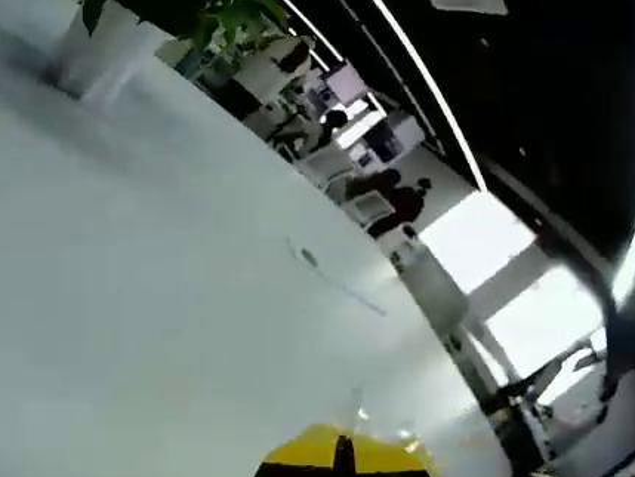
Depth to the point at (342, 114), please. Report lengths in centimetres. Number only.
266
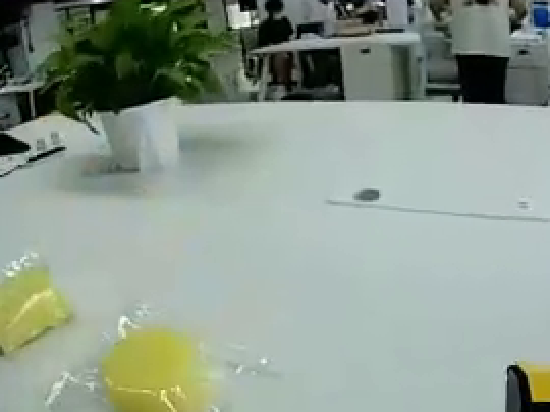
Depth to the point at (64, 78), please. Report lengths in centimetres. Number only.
70
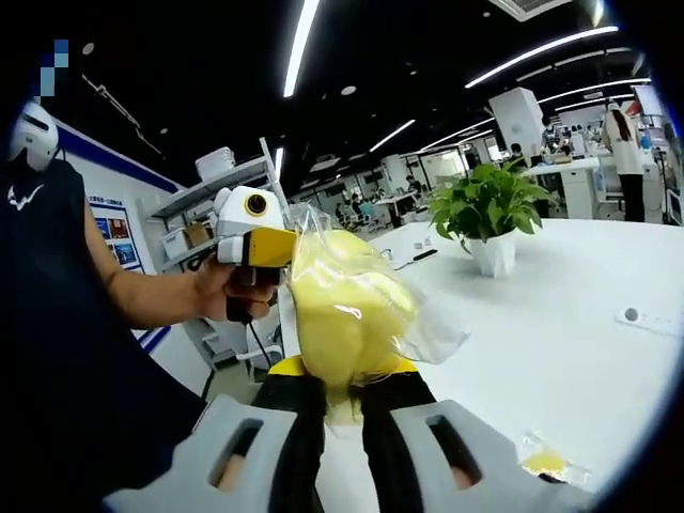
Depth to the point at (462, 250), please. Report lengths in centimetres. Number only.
84
